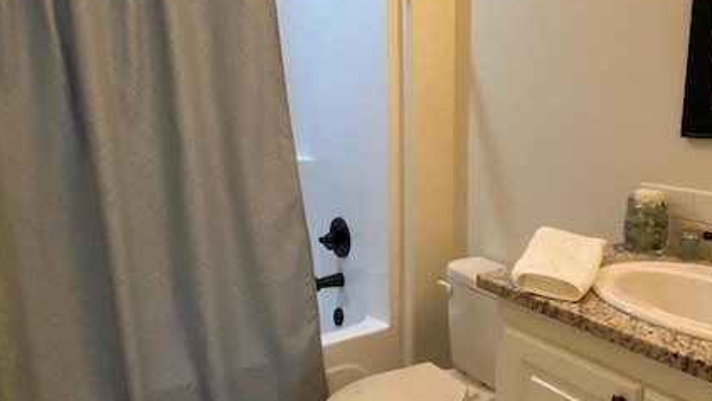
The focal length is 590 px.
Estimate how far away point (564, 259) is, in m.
1.19
